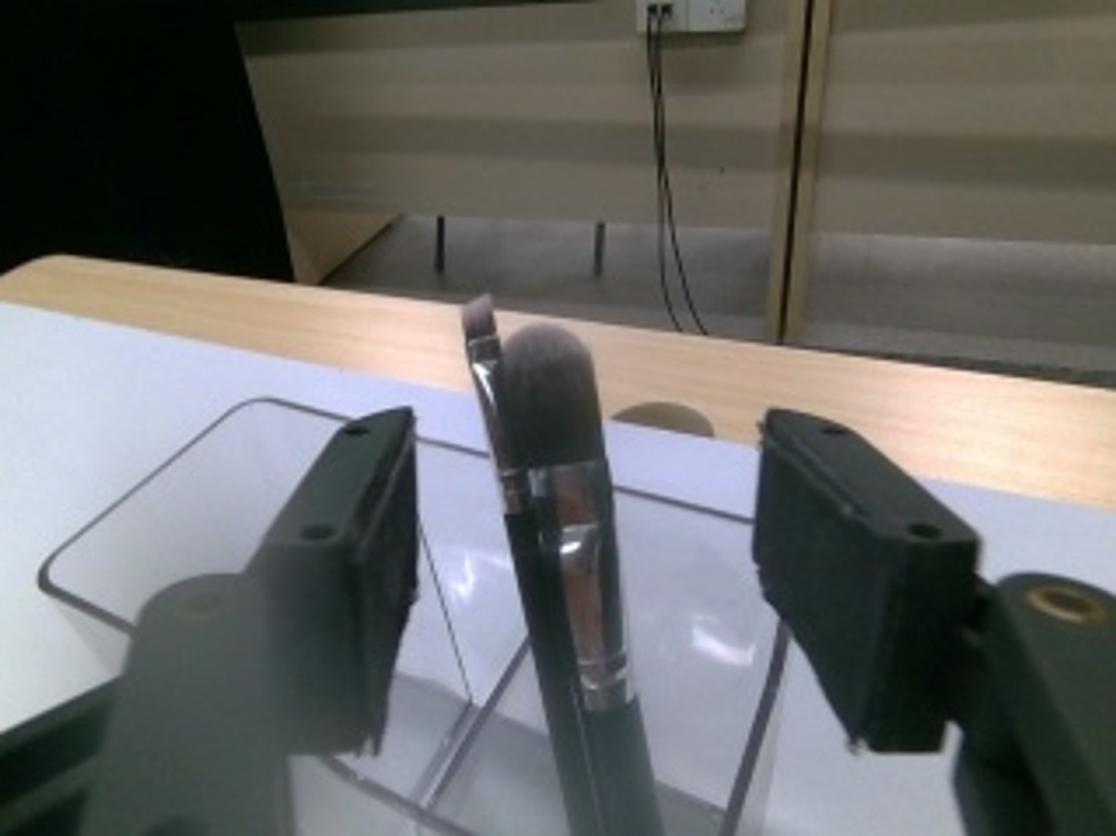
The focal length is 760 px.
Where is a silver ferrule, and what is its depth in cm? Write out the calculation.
Location: (568, 487)
Edge pixels: (568, 468), (593, 708)
Size in pixels = √((593 − 568)² + (708 − 468)²) = 241 px
True size ≈ 4.4 cm
Distance from the camera = focal length × true size ÷ size in pixels = 760 × 4.4 ÷ 241 = 13.9 cm
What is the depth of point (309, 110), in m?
1.560
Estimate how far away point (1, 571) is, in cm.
28.9
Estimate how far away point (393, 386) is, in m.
0.355
